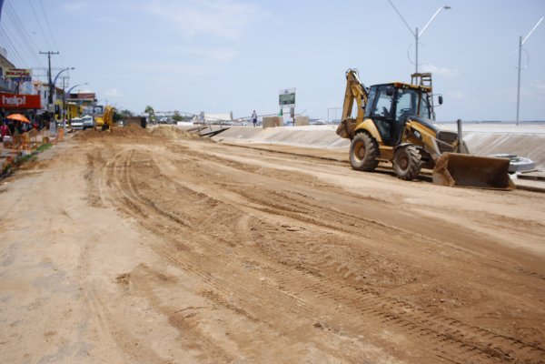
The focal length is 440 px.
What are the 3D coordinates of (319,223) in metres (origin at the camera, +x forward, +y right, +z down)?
(7.11, 0.76, 0.67)

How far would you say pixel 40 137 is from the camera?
117 ft

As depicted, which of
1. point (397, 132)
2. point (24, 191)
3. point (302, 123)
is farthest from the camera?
point (302, 123)

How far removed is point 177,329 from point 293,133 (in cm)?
3056

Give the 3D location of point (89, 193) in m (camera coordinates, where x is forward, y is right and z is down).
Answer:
(10.40, -4.32, 0.27)

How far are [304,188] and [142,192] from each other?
380cm

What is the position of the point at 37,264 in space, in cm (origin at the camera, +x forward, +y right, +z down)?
(550, -293, 103)

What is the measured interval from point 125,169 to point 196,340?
11.8 metres

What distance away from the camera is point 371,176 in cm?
1320

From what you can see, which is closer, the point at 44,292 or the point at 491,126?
the point at 44,292

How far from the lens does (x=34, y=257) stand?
575 centimetres

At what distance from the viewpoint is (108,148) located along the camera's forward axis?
934 inches

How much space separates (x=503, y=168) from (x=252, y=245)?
8472 millimetres

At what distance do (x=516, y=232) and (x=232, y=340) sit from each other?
526 cm

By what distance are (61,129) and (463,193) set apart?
1400 inches

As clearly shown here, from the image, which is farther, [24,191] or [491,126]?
[491,126]

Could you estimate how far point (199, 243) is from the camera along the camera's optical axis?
6.15 meters

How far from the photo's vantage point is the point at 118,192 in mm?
10359

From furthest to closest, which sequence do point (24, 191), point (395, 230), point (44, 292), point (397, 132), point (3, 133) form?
1. point (3, 133)
2. point (397, 132)
3. point (24, 191)
4. point (395, 230)
5. point (44, 292)

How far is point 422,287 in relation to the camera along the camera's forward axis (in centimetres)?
455

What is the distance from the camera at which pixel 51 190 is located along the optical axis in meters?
11.0

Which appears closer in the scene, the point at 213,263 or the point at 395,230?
the point at 213,263

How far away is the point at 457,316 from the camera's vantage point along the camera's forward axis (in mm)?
3928
